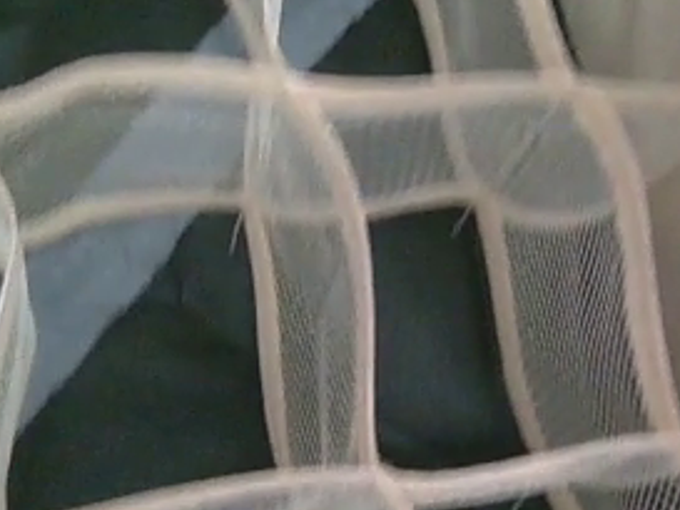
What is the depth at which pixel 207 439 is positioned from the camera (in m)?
0.246

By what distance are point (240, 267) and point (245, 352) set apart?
0.023 metres

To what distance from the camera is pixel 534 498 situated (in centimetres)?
25.5

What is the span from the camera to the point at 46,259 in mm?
252

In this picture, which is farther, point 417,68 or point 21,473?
point 417,68

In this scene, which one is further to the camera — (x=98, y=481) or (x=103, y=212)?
(x=103, y=212)

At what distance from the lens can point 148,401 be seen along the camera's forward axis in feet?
0.805

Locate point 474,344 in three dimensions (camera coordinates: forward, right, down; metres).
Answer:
(0.269, 0.037, 0.025)

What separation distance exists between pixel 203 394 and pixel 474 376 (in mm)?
73

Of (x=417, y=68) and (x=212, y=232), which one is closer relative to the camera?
(x=212, y=232)

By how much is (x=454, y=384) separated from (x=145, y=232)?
0.091 meters

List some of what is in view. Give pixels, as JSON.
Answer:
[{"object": "dividers", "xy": [362, 481]}]

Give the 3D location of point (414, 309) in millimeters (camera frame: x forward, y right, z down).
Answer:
(268, 21, 15)

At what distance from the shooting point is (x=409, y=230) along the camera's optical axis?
275 mm

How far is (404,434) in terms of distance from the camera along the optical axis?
0.256 meters

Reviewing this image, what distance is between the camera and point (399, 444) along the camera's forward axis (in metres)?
0.254

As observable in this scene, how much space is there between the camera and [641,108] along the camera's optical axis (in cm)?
23.5

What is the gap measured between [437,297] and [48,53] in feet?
0.405
